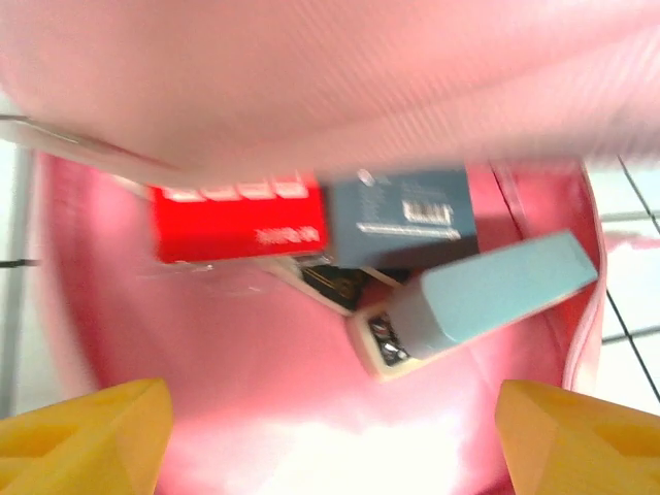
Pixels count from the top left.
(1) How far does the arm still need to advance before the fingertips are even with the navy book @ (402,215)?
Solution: approx. 13.5 centimeters
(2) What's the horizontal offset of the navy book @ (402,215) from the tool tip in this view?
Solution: right by 3.8 centimeters
